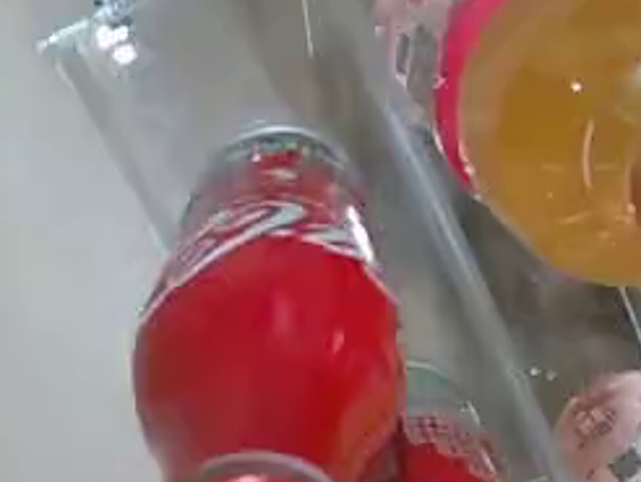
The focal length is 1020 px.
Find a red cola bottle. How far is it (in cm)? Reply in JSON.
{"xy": [267, 368], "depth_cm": 16.6}
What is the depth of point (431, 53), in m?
0.241
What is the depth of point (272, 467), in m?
0.135
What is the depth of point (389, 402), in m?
0.185
